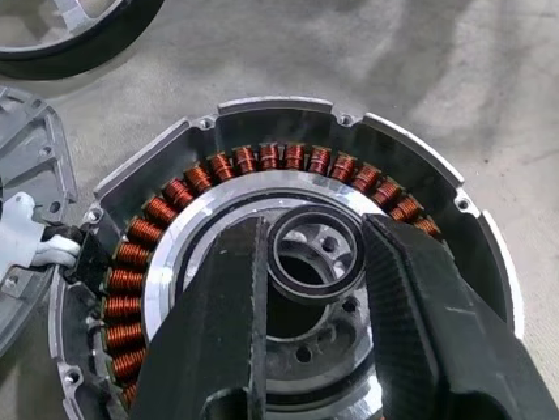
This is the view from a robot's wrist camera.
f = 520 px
**Question:** How distant is the point at (24, 77) from the spot @ (20, 246)?
**Answer:** My estimate is 3.1 inches.

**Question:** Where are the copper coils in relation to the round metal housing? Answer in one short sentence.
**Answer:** The copper coils are arranged in a ring inside the round metal housing.

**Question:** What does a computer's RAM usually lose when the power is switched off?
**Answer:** The data stored in it

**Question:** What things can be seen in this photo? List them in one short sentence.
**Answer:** There is a black gripper, a dark metal ring, a round motor housing with copper coils, a grey metal part with a white piece on it, and part of a black-rimmed round part on a grey surface.

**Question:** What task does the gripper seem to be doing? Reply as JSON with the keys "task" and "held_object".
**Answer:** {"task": "assembling or taking apart a motor", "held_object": "a dark metal ring that looks like a bearing"}

**Question:** Distance of the motor housing @ (422, 166) from the lens?
**Answer:** It's 4.8 inches away.

**Question:** Estimate the real-world distance between the motor housing @ (422, 166) and the point at (550, 134).
**Answer:** About 2.6 inches.

